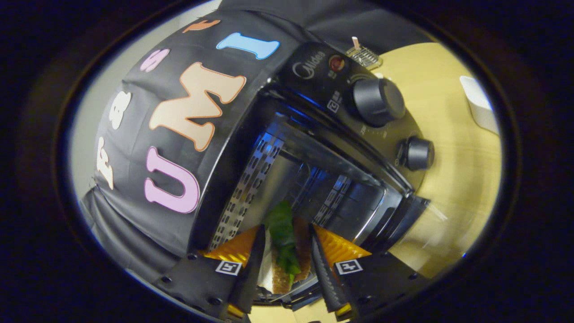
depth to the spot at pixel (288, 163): 260 mm
